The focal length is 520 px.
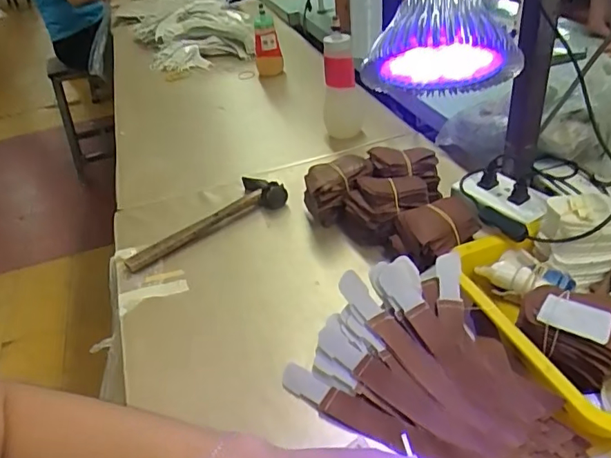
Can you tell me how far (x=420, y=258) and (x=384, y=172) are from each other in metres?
0.155

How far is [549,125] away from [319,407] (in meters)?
0.494

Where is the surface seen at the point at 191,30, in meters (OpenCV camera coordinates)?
(-0.293, -0.511, 1.344)

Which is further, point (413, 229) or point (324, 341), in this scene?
point (413, 229)

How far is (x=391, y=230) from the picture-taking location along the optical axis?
64.3 cm

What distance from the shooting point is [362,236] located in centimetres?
66.6

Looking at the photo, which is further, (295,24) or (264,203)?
(295,24)

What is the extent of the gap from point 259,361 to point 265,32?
83.6cm

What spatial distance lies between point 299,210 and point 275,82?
1.732ft

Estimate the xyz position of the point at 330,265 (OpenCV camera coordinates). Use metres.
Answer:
(0.031, 0.046, 0.654)

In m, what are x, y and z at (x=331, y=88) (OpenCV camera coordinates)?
(0.046, -0.245, 0.910)

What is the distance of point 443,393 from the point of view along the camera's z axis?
1.476ft

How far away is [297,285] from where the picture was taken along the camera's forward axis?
0.635 metres

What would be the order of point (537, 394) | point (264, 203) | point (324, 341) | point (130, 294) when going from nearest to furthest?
1. point (537, 394)
2. point (324, 341)
3. point (130, 294)
4. point (264, 203)

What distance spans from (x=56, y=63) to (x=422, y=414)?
2.169m

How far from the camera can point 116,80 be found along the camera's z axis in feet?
5.588

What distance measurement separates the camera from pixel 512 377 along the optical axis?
462 mm

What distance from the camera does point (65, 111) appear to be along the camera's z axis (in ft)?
8.684

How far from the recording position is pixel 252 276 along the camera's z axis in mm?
657

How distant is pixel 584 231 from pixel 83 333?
1.657 meters

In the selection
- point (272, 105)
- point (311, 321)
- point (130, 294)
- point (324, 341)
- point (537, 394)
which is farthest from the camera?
point (272, 105)

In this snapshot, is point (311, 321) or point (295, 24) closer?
point (311, 321)

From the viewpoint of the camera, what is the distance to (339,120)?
3.320 ft
